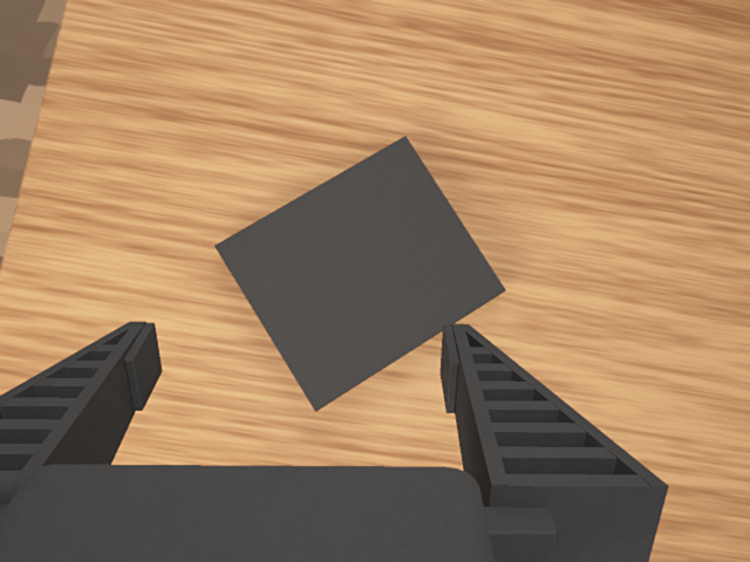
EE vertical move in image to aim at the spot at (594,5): up
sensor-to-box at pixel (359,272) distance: 15.9 in
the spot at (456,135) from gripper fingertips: 12.1 in
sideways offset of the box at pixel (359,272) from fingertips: 0.4 in to the right
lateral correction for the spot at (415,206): 1.8 in to the right
